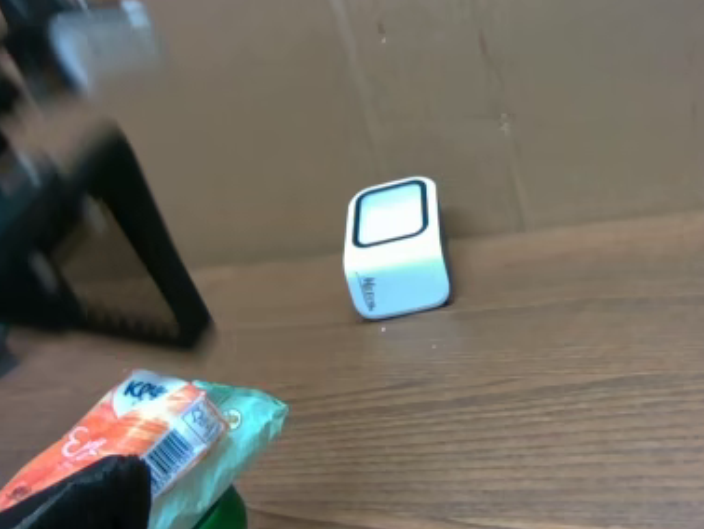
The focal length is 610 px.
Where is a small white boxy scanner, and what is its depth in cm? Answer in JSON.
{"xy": [393, 261], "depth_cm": 53.0}
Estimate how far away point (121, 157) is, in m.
0.186
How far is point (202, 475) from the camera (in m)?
0.249
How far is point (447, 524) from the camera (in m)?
0.325
